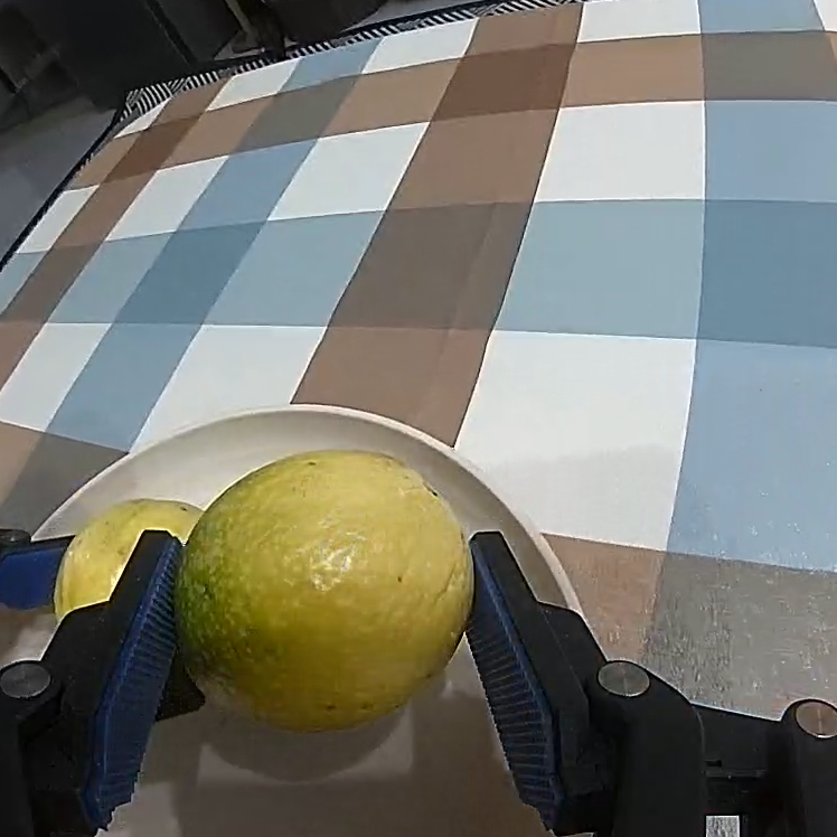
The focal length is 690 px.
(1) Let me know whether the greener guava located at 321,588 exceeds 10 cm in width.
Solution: no
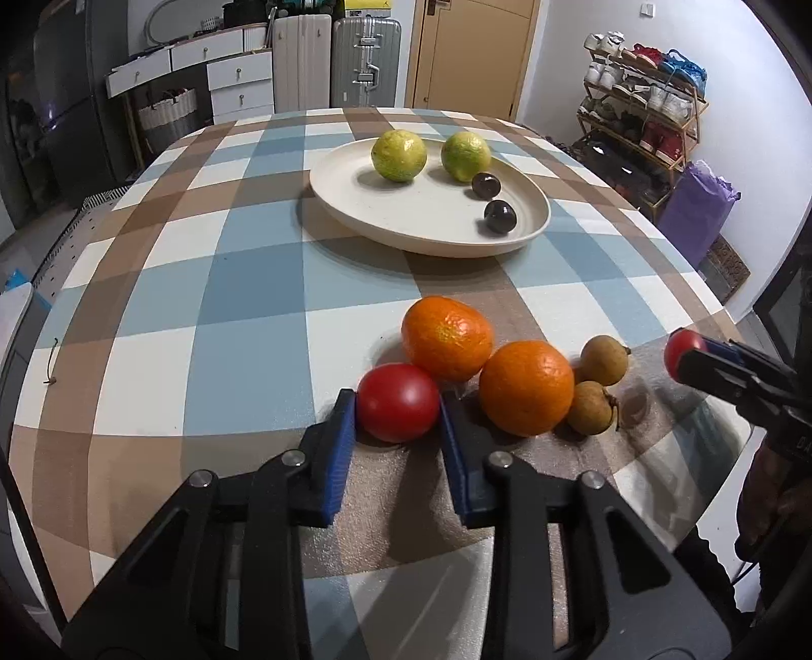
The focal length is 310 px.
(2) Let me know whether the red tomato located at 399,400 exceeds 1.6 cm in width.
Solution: yes
